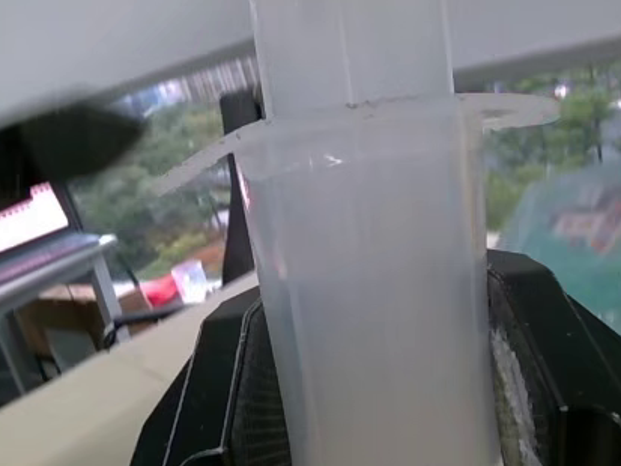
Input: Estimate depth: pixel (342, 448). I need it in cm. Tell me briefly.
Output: 7.9 centimetres, roughly.
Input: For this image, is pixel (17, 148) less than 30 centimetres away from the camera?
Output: yes
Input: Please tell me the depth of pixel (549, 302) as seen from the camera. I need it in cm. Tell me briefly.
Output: About 7.1 centimetres from the camera.
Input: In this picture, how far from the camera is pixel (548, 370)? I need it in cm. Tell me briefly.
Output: 6.1 centimetres from the camera.
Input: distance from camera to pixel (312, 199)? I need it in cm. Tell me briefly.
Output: 7.5 centimetres.
